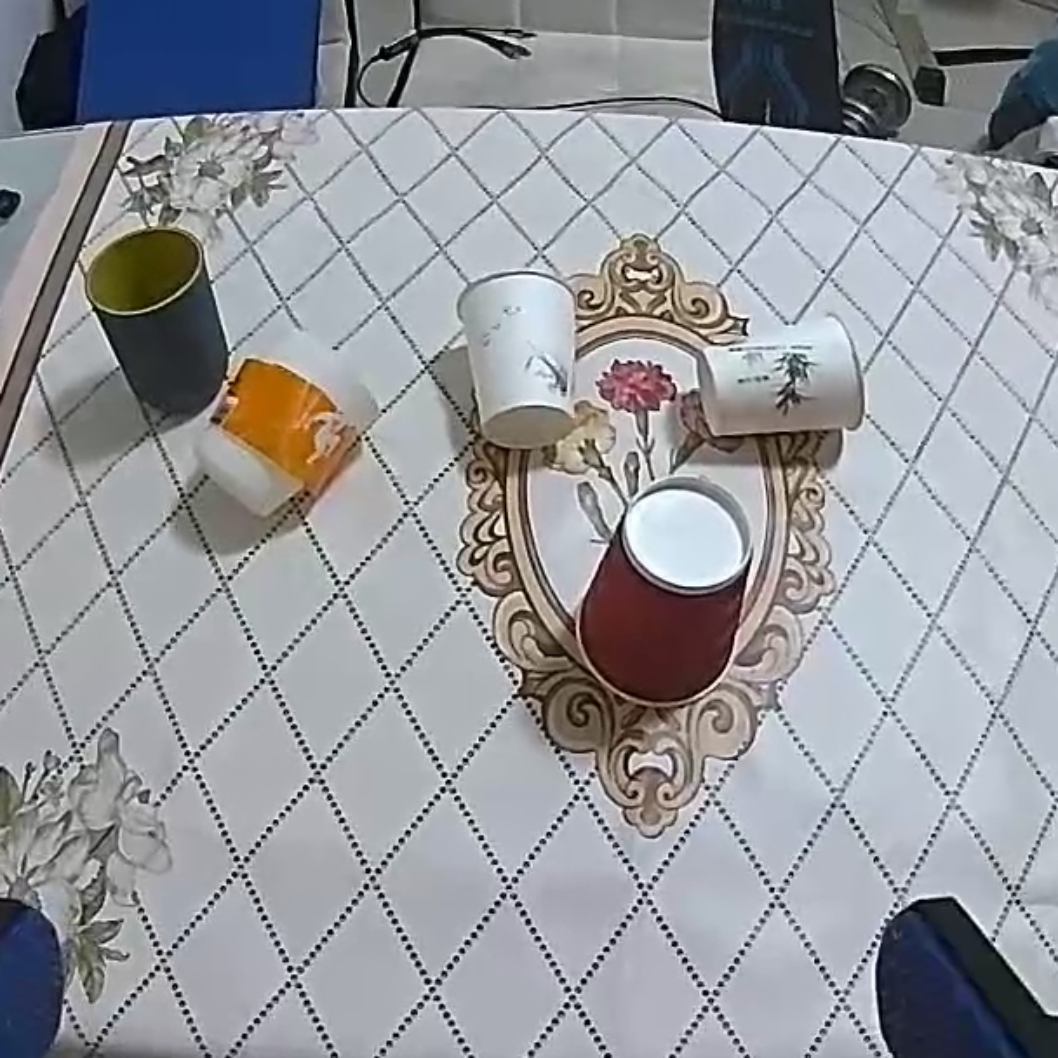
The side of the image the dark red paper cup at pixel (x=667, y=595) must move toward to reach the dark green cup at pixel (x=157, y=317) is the left.
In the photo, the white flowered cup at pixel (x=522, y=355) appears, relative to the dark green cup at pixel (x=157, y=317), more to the right.
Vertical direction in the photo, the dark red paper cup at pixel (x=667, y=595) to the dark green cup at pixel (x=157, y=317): up.
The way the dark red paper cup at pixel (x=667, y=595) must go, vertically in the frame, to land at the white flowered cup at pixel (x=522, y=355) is up.
